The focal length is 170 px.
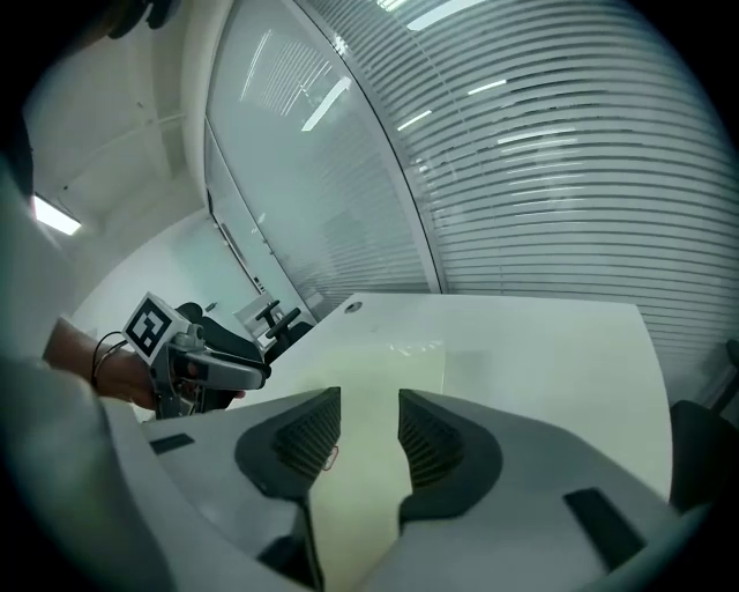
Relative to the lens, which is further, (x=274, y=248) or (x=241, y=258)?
(x=241, y=258)

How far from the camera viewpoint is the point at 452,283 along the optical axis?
45.4 cm

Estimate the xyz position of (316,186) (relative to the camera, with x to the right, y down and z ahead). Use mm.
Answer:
(-183, -378, 528)

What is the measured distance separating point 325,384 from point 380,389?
0.412ft

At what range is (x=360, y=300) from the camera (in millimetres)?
605

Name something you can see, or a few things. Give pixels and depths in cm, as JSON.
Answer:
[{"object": "folder", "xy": [375, 389], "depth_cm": 27.3}]

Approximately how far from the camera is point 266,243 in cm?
106.8

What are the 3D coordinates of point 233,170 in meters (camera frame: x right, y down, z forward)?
(-0.869, -0.805, 0.797)

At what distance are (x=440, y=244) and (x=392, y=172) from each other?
0.209 m

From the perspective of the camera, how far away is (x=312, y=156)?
0.457 m

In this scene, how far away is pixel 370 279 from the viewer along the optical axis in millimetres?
661

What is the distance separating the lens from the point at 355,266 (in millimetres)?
667

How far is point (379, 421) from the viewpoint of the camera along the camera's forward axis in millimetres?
219

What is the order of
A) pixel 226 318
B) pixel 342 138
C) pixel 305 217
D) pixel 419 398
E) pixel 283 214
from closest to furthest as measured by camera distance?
pixel 419 398 → pixel 342 138 → pixel 305 217 → pixel 283 214 → pixel 226 318

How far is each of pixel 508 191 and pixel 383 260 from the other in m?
0.388

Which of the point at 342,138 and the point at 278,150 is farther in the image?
the point at 278,150

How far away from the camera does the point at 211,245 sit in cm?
206.6

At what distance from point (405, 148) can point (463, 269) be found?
1.045 ft
